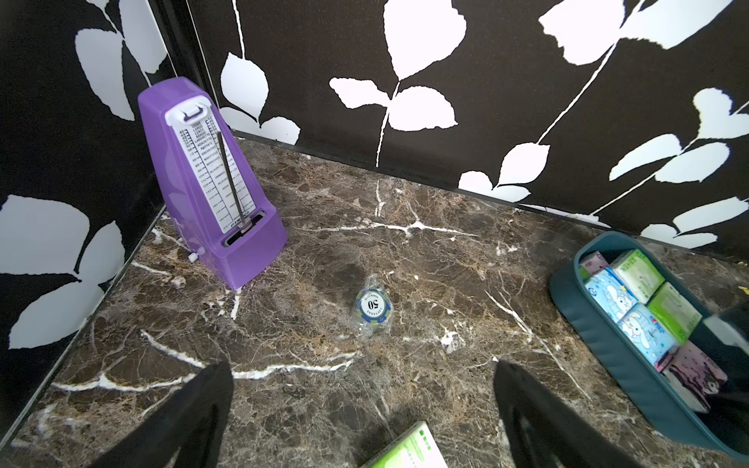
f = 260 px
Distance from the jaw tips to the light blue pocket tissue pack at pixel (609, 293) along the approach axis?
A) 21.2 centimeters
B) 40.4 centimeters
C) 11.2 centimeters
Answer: A)
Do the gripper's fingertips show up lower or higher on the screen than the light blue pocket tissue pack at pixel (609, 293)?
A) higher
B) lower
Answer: B)
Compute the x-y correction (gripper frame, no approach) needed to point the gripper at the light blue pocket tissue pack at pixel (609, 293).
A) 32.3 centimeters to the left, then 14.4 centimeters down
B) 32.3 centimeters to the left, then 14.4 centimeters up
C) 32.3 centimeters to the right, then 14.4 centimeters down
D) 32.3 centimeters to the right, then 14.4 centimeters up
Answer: C)
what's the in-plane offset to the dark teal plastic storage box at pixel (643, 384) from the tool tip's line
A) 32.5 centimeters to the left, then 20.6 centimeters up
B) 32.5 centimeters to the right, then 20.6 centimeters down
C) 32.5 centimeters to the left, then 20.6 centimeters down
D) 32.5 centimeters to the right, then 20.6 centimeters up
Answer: B)
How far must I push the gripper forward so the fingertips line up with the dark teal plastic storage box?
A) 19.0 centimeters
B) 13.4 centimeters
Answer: B)
